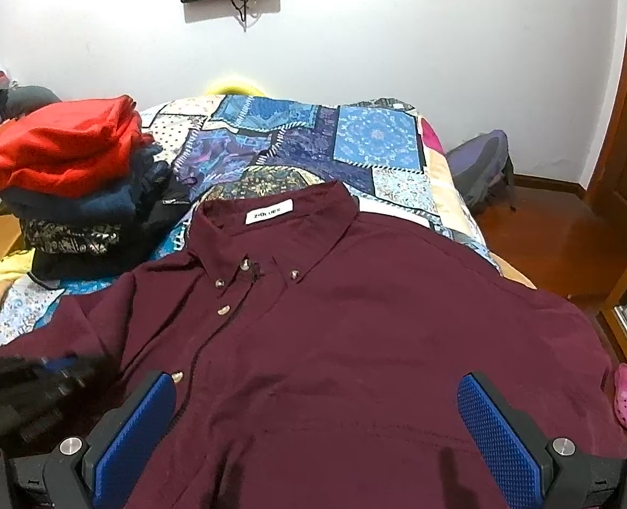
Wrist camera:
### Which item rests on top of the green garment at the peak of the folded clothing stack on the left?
The garment at the top of that folded stack is red, not green, and no item is plainly resting on it.

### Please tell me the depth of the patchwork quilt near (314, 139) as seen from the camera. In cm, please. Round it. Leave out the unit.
69

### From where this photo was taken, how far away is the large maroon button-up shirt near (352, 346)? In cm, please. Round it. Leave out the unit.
22

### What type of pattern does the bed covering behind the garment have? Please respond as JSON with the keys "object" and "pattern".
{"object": "bed covering", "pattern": "patchwork"}

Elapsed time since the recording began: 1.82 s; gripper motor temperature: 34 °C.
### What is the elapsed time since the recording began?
1.82 s

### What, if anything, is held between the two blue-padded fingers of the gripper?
Nothing is held between them.

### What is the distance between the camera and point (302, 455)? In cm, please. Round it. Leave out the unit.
15

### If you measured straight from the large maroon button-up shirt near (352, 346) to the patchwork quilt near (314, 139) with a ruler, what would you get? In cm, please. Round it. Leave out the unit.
57

